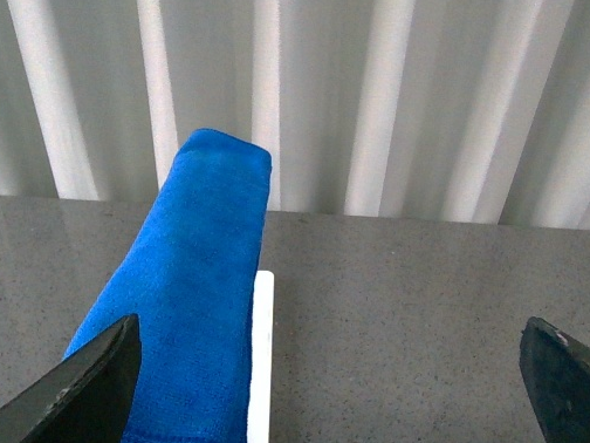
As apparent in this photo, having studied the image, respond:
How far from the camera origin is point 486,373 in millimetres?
450

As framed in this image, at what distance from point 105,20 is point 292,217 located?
35.8 cm

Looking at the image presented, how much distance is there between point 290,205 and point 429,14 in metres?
0.309

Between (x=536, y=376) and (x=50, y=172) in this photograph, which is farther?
(x=50, y=172)

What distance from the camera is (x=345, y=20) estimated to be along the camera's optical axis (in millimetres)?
585

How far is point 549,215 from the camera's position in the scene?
718mm

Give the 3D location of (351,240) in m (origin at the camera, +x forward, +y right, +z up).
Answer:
(0.648, 0.078, -0.027)

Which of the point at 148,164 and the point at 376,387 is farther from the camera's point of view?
the point at 148,164

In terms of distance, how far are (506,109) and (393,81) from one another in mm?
154

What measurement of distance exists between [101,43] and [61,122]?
0.119 metres

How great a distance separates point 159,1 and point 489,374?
53.4 cm

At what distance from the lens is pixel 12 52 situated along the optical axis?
615mm

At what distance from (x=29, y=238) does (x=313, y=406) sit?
438 millimetres

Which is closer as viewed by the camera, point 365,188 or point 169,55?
point 169,55

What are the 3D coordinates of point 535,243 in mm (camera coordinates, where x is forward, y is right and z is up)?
(677, 346, -31)

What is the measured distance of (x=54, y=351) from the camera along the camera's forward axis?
1.438 feet

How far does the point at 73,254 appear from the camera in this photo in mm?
577

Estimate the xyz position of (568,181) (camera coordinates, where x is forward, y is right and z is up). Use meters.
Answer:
(0.680, 0.393, 0.058)

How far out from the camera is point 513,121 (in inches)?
24.64

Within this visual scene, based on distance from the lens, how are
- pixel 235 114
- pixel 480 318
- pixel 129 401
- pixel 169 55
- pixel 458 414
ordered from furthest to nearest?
pixel 235 114 > pixel 169 55 > pixel 480 318 > pixel 458 414 > pixel 129 401

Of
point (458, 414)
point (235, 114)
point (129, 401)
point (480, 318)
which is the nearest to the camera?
point (129, 401)

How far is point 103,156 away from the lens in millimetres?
682

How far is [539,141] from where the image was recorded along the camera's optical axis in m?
0.671
